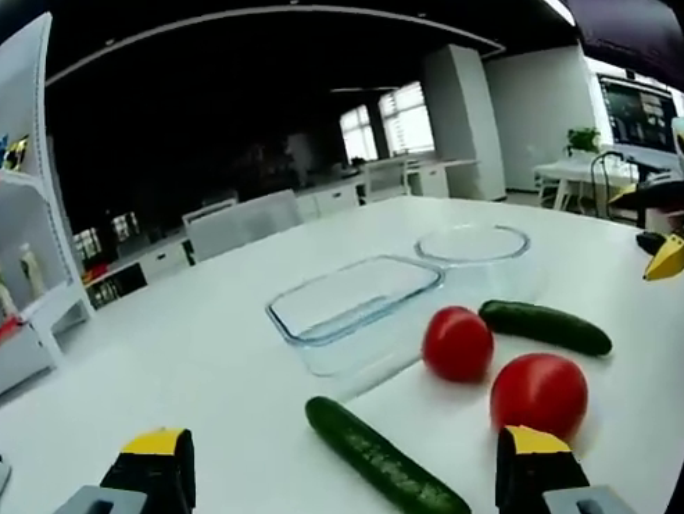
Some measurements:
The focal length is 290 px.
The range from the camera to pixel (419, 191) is 298.8 centimeters.
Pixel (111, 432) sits 23.1 centimeters from the camera.
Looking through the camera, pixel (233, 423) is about 24.1 centimeters away.
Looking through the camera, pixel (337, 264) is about 62.1 centimeters away.
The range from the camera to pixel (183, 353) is 39.8 centimeters.
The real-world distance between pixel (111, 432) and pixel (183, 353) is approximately 18.4 centimeters.
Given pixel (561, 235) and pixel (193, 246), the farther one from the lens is pixel (193, 246).
